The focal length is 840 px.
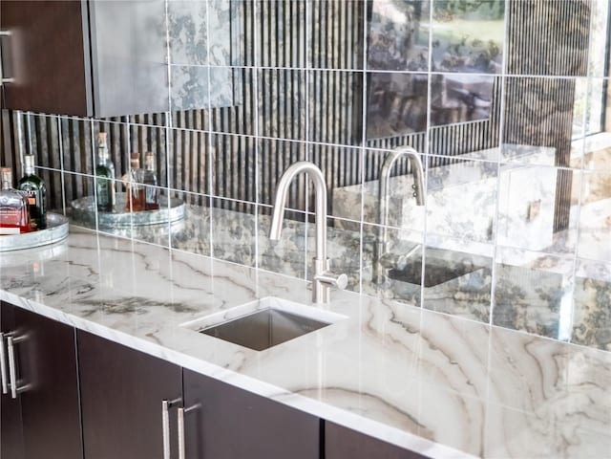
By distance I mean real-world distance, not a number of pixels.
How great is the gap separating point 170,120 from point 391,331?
3.56ft

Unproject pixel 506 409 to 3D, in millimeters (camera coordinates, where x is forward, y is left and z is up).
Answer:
(1464, -351, -315)

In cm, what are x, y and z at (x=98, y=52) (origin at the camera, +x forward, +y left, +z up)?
(231, 57, 49)

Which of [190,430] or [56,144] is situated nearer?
[190,430]

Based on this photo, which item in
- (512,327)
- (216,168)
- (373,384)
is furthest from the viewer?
(216,168)

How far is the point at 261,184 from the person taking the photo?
7.68 ft

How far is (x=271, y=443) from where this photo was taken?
5.25 ft

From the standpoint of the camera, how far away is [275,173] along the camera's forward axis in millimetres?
2301

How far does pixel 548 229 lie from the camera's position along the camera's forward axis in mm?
1745

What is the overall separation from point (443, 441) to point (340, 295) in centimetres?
80

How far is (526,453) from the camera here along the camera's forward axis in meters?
1.31

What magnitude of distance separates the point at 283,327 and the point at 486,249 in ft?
1.77

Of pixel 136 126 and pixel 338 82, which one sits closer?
pixel 338 82

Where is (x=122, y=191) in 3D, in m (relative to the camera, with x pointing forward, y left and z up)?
(2.78, 0.61, 0.13)

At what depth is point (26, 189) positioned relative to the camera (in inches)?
107

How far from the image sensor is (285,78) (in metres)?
2.21

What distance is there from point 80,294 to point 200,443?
59 cm

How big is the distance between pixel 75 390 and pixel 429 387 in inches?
37.1

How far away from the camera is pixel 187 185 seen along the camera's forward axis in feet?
8.40

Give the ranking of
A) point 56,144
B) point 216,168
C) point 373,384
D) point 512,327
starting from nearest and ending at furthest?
1. point 373,384
2. point 512,327
3. point 216,168
4. point 56,144

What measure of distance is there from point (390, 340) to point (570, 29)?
2.40 feet

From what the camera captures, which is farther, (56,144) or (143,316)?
(56,144)

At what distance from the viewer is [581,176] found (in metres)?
1.68
